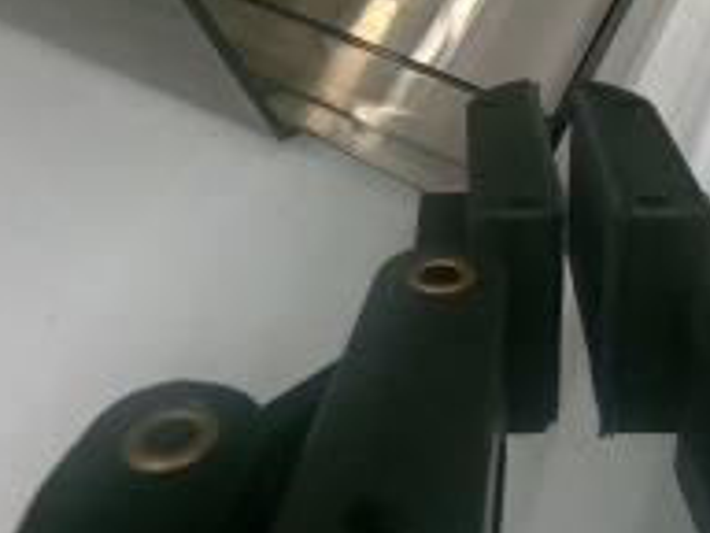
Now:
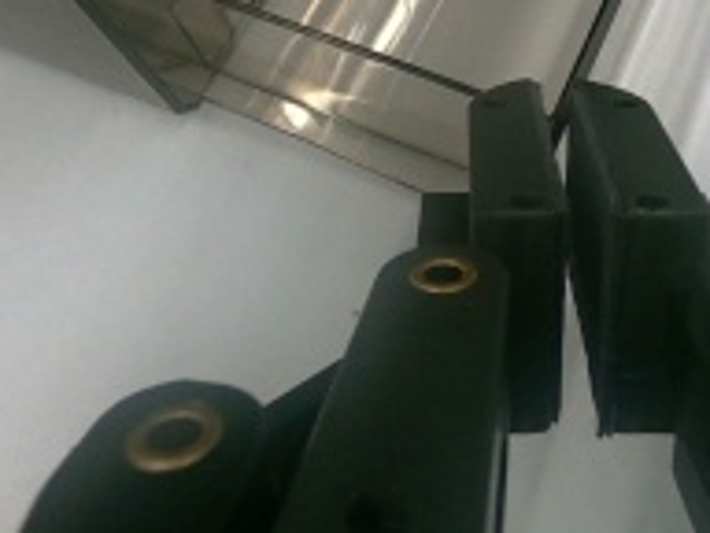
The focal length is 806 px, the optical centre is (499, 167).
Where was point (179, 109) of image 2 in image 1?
[282, 135]
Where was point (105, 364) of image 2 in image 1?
hidden
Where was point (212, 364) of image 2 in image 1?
hidden
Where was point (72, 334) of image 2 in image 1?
[170, 363]
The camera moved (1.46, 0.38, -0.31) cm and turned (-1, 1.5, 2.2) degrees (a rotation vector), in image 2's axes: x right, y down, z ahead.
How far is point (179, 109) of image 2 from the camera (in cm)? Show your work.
In image 1: (282, 135)
Lens distortion: small
Without the rotation = (282, 135) rotated by (1, -1.5, -2.2) degrees = (258, 129)
Parallax in x = 258 - 179 = 79 px
Pixels from centre = 258 - 499 = -241 px
Depth = (focal length * move right - pixels from centre * move ahead) / parallax = (806 * 1.46 - (-241) * (-0.31)) / 79 = (1176.76 - 74.71) / 79 = 1102.05 / 79 = 13.9 cm
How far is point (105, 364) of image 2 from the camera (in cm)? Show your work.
In image 1: hidden, so can't triangulate
Depth by eye: about 12.5 cm
